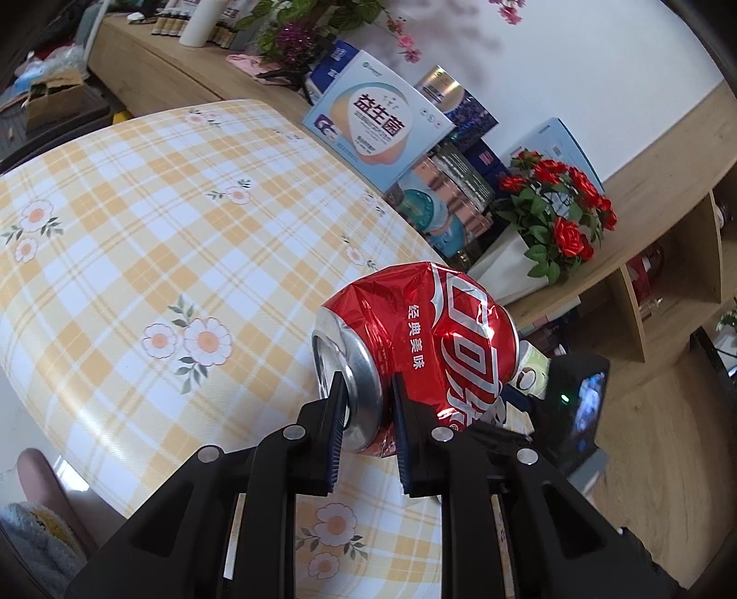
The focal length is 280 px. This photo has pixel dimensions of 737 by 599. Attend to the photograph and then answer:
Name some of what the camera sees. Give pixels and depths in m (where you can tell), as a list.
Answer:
- wooden shelf [157,79]
- yellow plaid tablecloth [161,240]: 0.194 m
- crushed red cola can [429,341]: 0.124 m

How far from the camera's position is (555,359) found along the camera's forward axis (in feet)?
0.555

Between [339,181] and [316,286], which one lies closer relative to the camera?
[316,286]

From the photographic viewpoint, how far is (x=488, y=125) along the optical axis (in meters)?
0.554

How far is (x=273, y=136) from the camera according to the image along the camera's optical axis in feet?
1.302

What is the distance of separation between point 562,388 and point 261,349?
0.232m

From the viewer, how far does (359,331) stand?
0.396 ft

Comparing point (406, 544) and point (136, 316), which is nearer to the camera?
point (136, 316)

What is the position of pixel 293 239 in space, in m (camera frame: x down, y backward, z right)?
(-0.075, -0.307, -0.082)

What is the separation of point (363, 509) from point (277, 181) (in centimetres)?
38.9

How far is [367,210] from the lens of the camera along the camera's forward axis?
465 mm

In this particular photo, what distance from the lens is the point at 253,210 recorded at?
287 millimetres

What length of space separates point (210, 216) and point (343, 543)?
1.049 ft

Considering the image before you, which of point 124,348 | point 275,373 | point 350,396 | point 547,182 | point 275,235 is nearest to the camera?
point 350,396

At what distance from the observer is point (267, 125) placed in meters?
0.403

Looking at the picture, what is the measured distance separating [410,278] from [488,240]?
28.43 inches

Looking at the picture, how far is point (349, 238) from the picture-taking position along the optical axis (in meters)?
0.381

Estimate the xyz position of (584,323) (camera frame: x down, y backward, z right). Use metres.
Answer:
(0.067, -0.866, 0.854)
